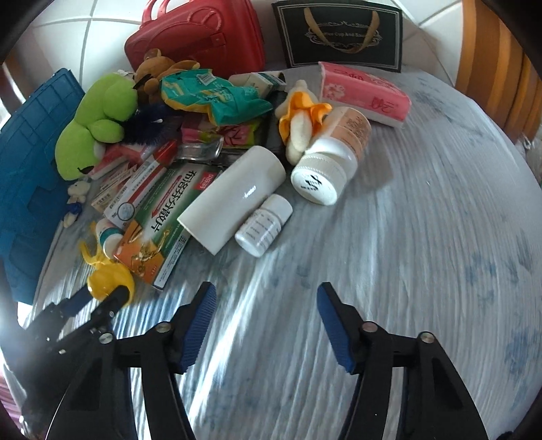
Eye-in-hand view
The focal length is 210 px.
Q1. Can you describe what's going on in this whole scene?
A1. A pile of mixed items, including soft toys, boxes, packets and bottle-like containers, sits on a shiny grey surface. Dark gripper fingers reach in from the bottom of the view, and there is a blue container at the left and a red case at the back.

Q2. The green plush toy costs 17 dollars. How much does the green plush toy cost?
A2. The green plush toy costs 17 dollars.

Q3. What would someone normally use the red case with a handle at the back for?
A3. It is normally used for storing and carrying things.

Q4. Let me check the distance from the small white pill bottle at (264,225) to the point at (301,122). Give it in metres. Roughly is fine. Leave out the unit.
A4. 0.10

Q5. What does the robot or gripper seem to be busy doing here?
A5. Picking up objects from a pile

